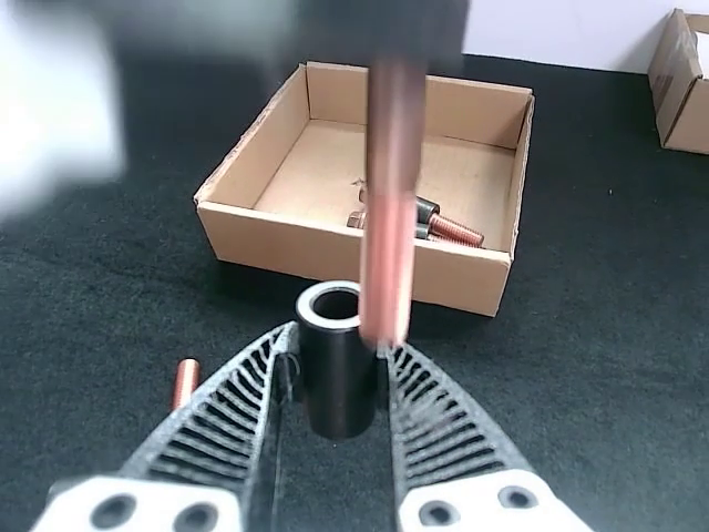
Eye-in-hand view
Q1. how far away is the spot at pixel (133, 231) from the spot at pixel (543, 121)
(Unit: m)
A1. approximately 0.273 m

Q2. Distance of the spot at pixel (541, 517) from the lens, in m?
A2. approximately 0.075 m

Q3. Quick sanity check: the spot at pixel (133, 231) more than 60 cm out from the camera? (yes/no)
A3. no

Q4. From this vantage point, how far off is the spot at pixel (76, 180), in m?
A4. approximately 0.321 m

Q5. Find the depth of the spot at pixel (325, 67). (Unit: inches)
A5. approximately 12.5 in

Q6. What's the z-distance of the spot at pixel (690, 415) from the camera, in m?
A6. approximately 0.201 m

